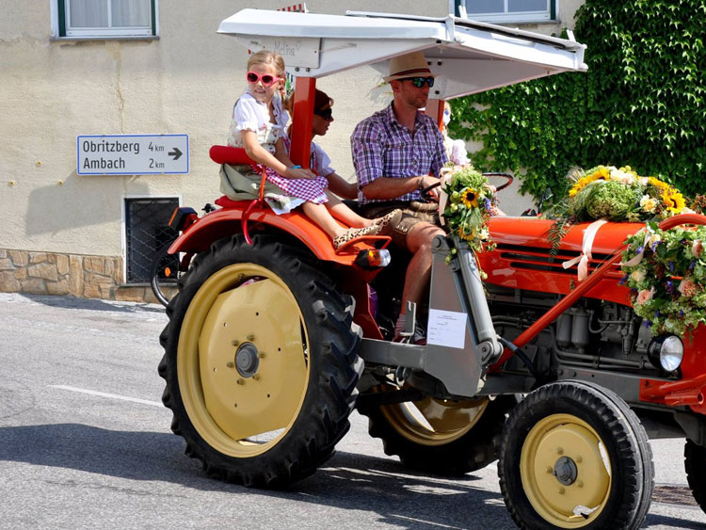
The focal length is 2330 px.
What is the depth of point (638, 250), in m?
10.086
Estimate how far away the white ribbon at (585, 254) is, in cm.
1082.8
